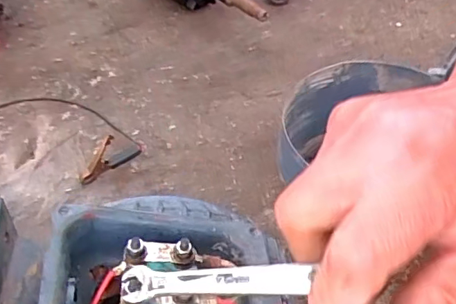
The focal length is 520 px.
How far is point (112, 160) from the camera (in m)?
0.614
